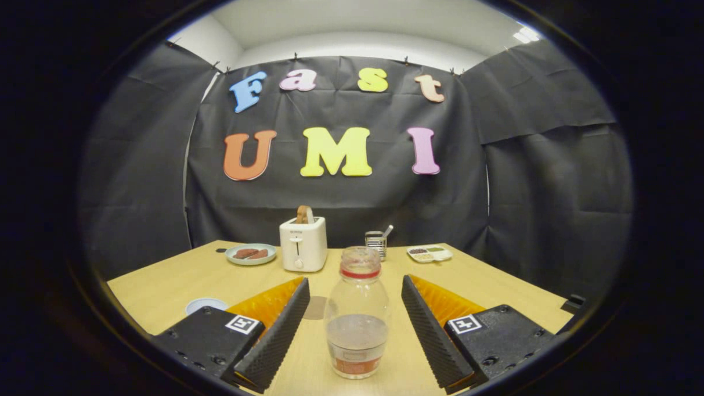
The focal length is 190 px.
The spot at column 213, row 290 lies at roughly 31 centimetres from the camera.
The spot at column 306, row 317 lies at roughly 27 centimetres from the camera.
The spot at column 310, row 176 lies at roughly 85 centimetres from the camera.
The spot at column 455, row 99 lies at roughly 92 centimetres from the camera.
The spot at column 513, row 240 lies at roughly 71 centimetres from the camera.
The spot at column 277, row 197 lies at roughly 83 centimetres from the camera.
